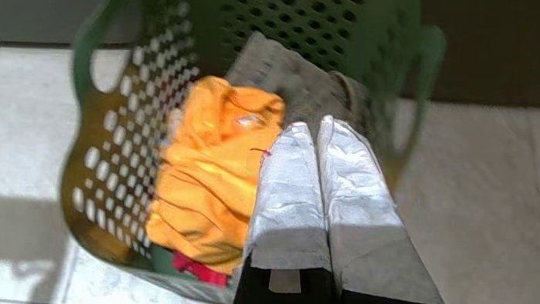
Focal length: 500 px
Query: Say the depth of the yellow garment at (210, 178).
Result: Somewhere near 52.9 centimetres.
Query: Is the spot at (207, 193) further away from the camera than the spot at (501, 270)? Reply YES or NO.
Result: NO.
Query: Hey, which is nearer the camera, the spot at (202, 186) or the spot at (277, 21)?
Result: The spot at (202, 186) is the nearer one.
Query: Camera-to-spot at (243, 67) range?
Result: About 61.5 centimetres from the camera.
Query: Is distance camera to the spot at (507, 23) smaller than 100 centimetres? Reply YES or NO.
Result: YES.
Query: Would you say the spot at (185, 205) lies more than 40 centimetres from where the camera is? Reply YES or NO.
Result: YES.
